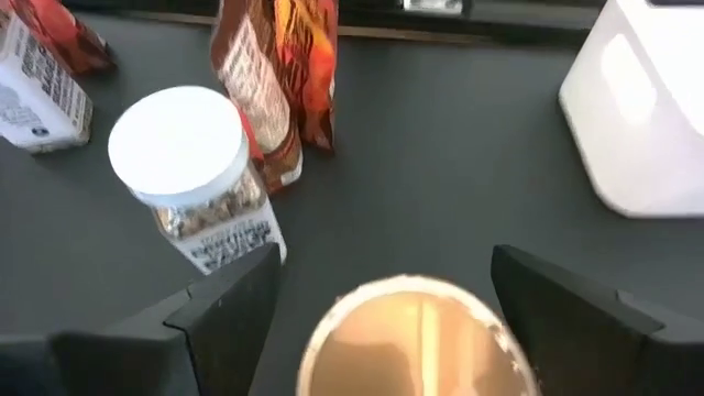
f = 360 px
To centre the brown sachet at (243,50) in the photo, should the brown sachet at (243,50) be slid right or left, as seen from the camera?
right
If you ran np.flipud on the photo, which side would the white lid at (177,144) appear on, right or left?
left
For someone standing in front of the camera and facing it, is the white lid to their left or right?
right
